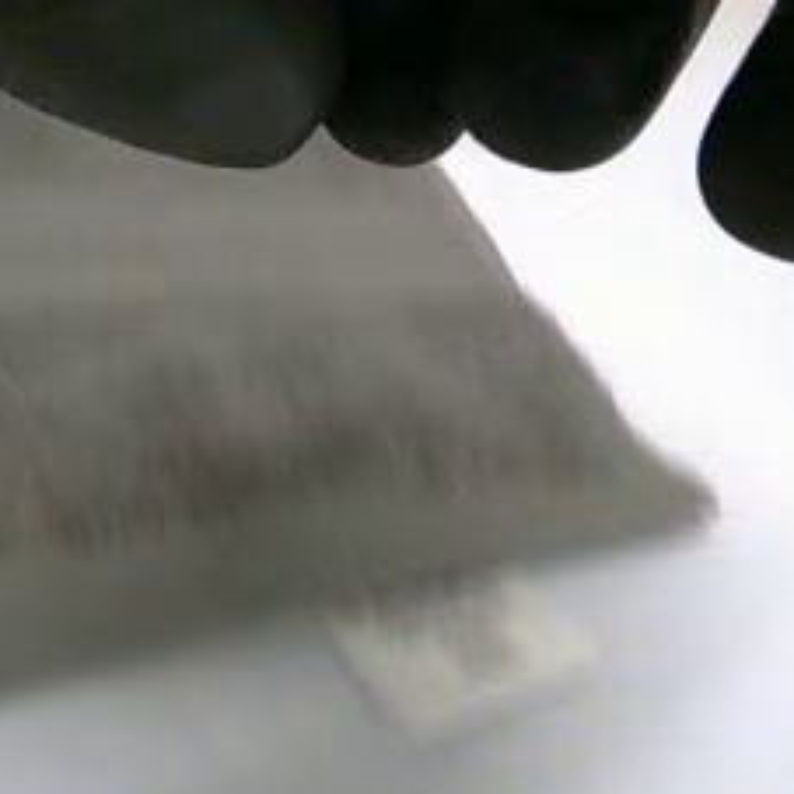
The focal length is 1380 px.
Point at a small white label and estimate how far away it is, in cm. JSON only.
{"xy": [470, 648], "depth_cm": 22.8}
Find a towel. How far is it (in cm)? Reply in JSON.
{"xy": [26, 438], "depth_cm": 22.3}
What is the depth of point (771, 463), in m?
0.31
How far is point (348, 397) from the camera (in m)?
0.26
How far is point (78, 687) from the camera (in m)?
0.19
